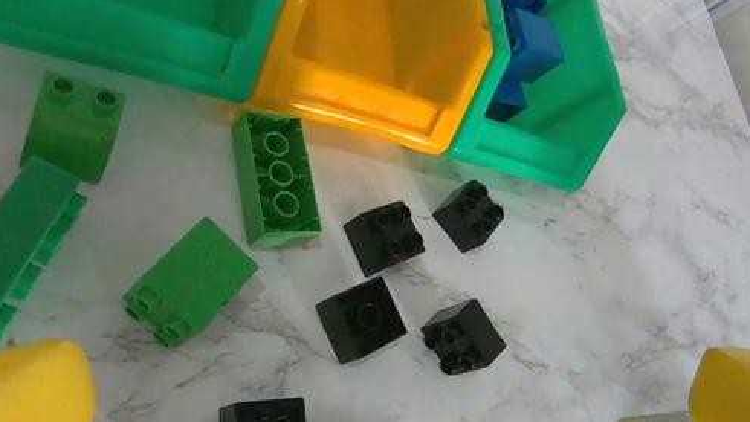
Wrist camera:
Turn the photo upside down with a half-turn. Is the green lego @ (206,268) then to the left or right of the blue lego @ (535,45)?
1. left 2. right
2. right

If the robot shifts sideways to the camera's right, does it go toward or away from the green lego @ (206,268)?
1. toward 2. away from
2. away from

If a depth cutoff kept only the closer of the blue lego @ (535,45) and the green lego @ (206,268), would the blue lego @ (535,45) be kept?
1. no 2. yes
1. no

Which direction would be a mistaken instruction for sliding from the blue lego @ (535,45) over to the long green brick @ (281,213) in this image, right or left?
1. left 2. right
2. right

